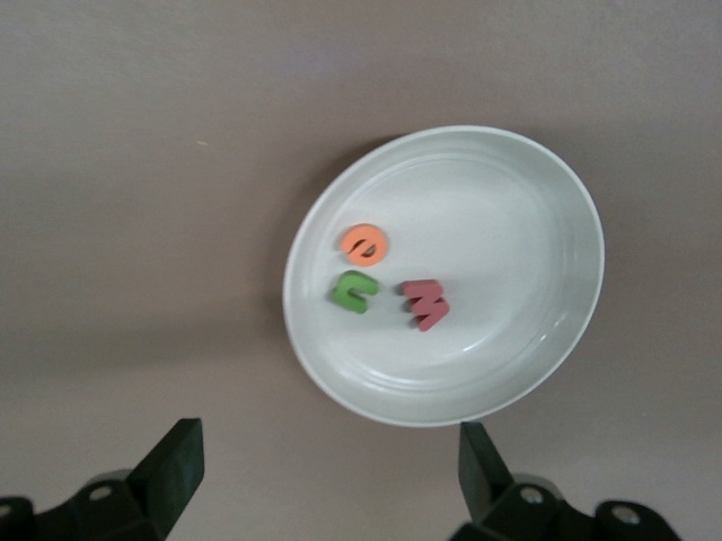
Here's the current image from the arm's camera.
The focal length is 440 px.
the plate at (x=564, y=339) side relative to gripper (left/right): right
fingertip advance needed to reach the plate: 5 inches
